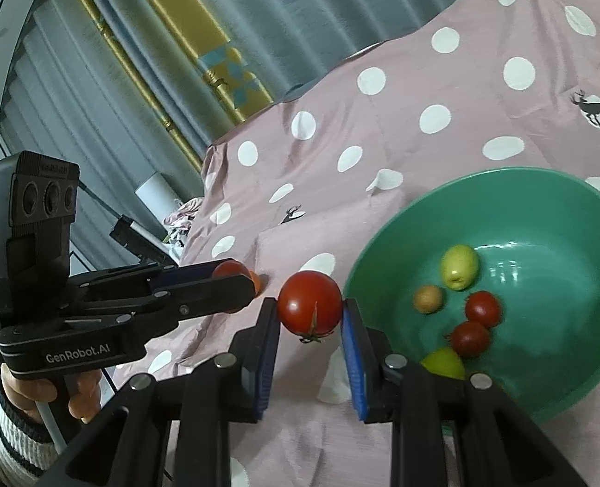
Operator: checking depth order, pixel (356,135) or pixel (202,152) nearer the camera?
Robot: pixel (356,135)
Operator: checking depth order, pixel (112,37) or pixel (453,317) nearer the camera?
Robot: pixel (453,317)
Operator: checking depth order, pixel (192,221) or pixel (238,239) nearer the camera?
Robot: pixel (238,239)
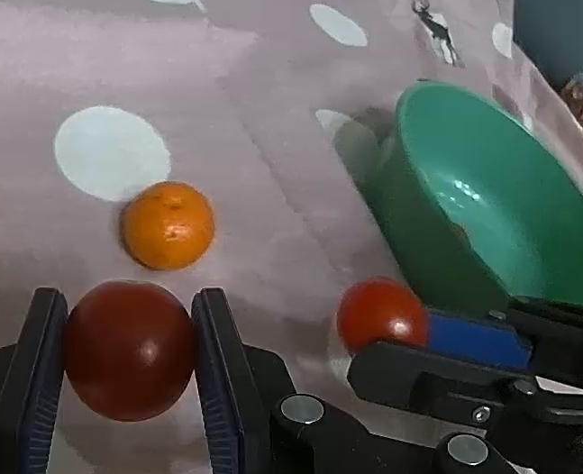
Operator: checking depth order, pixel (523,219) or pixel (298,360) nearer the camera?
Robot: pixel (298,360)
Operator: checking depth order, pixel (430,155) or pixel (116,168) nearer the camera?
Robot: pixel (116,168)
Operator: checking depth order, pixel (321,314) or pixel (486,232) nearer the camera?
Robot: pixel (321,314)
